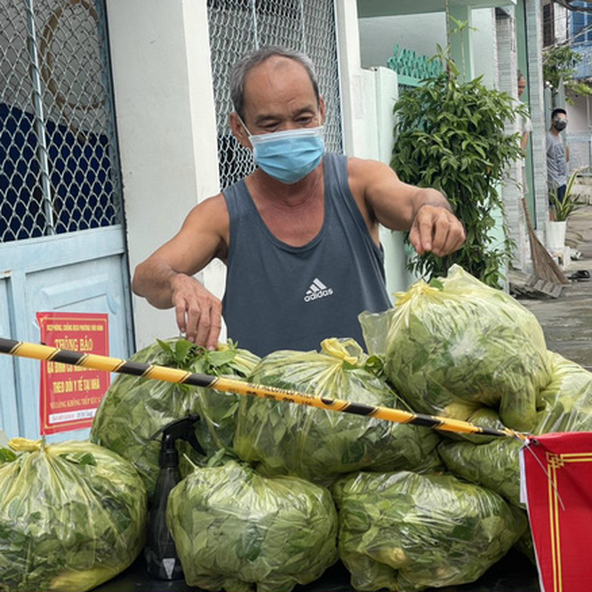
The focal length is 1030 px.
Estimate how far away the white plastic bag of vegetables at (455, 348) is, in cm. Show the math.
Endpoints: (366, 347), (547, 347)
Real size ≈ 31.8 cm
Size in the image = 547 − 366 = 181 px
Depth = focal length × real size ÷ size in the image = 1030 × 31.8 ÷ 181 = 181.0 cm
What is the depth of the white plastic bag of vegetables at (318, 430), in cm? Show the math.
Endpoints: (233, 435), (438, 435)
Real size ≈ 35.8 cm
Size in the image = 438 − 233 = 205 px
Depth = focal length × real size ÷ size in the image = 1030 × 35.8 ÷ 205 = 179.9 cm
